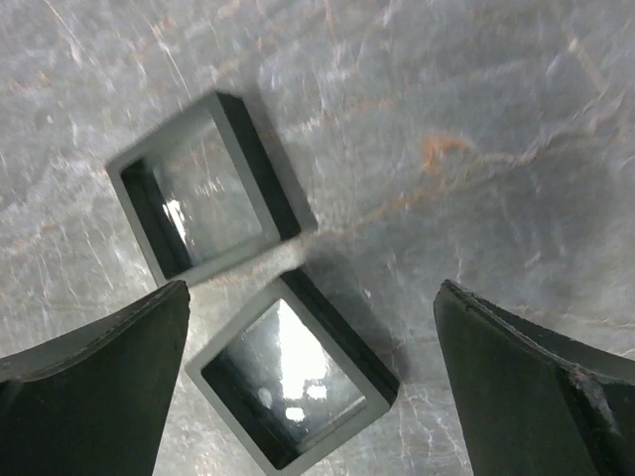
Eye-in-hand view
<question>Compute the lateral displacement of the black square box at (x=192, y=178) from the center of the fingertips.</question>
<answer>2.3 in left.</answer>
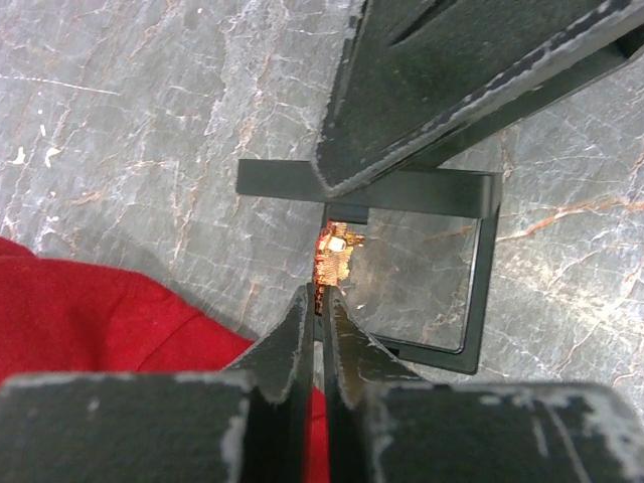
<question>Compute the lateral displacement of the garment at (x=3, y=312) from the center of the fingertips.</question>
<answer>4.7 in left.</answer>
